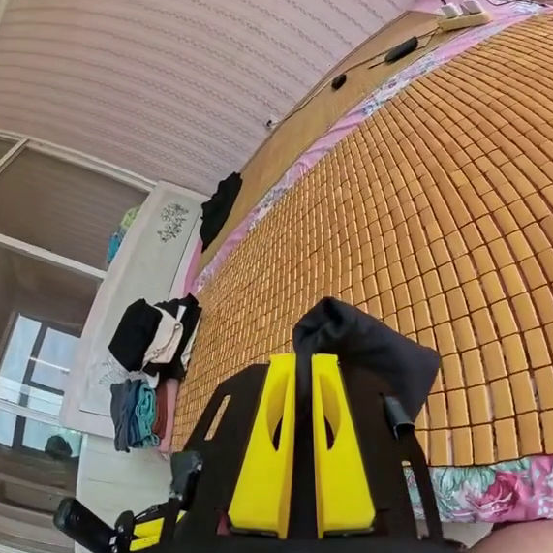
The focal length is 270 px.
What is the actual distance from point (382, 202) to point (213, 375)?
0.65 m

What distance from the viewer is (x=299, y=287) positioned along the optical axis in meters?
0.58

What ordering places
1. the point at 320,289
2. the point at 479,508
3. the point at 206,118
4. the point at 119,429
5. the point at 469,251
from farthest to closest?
the point at 206,118 > the point at 119,429 > the point at 320,289 > the point at 469,251 > the point at 479,508

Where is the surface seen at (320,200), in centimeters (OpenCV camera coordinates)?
(10.5, -19.2, 68.2)

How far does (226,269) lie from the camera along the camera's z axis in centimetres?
111.4

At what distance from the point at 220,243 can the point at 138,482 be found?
4.657 feet

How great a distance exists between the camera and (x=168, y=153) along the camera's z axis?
192.5 centimetres

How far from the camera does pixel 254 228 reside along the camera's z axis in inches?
41.55

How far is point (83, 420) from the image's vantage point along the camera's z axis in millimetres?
1076

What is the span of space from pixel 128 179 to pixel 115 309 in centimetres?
115.7

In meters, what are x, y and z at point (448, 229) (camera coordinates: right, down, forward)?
(0.224, -0.076, 0.323)

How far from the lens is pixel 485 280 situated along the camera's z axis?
0.25 m

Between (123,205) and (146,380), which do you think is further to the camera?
(123,205)

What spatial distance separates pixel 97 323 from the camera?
1357 millimetres

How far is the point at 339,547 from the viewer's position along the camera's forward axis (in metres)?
0.03

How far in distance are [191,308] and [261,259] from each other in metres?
0.42

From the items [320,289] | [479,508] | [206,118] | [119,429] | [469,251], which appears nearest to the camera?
[479,508]

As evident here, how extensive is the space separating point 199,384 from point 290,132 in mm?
1238

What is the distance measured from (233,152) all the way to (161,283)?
1035 millimetres

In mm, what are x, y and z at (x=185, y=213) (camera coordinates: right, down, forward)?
(-670, -487, 2000)

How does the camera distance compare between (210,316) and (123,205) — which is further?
(123,205)

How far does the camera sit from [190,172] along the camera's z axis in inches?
80.68

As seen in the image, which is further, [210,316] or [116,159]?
[116,159]
